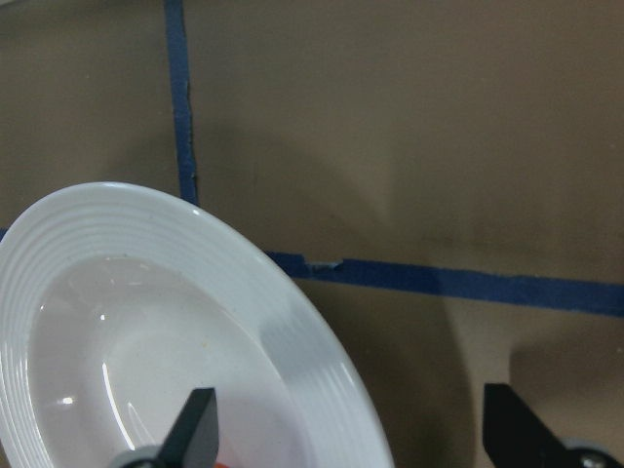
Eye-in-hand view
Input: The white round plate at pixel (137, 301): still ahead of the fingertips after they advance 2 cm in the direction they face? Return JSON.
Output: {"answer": true}
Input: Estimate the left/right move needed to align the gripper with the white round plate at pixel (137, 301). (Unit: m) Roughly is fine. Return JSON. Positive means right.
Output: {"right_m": -0.09}
